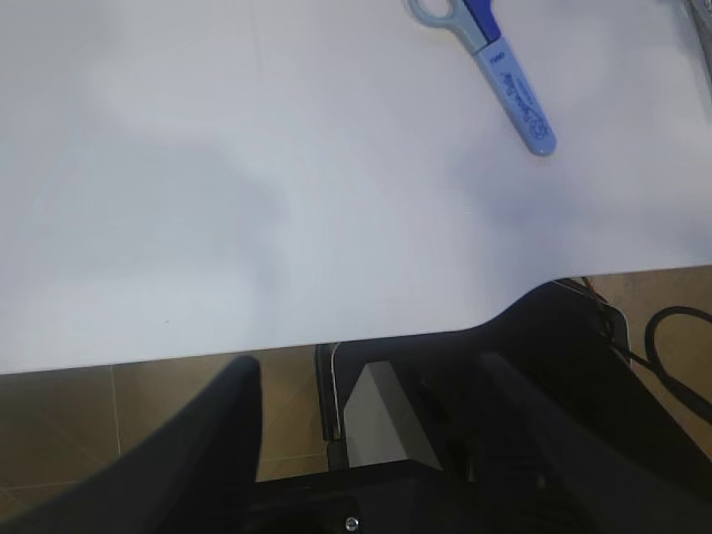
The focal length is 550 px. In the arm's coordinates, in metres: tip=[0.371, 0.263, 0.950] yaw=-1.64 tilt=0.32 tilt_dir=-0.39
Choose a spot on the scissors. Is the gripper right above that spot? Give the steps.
Scissors: pixel (471, 21)
Going straight down, the gripper lands at: (327, 285)
Gap right in the image ≈ 0.076 m
Gap up in the image ≈ 0.144 m
Image right, in the arm's axes = (cos(yaw), sin(yaw)) = (cos(-1.64), sin(-1.64)) = (-0.069, -0.998)
Image up, in the arm's axes = (-sin(yaw), cos(yaw)) = (0.998, -0.069)
Move = gap right · image right + gap up · image up = 0.076 · (-0.069, -0.998) + 0.144 · (0.998, -0.069) = (0.138, -0.086) m
New position = tip + move = (0.371, 0.263) + (0.138, -0.086) = (0.509, 0.177) m
Length of the move = √(0.138² + (-0.086)²) = 0.163 m
Lined up (within 0.02 m)? 0.163 ≥ 0.02, so no
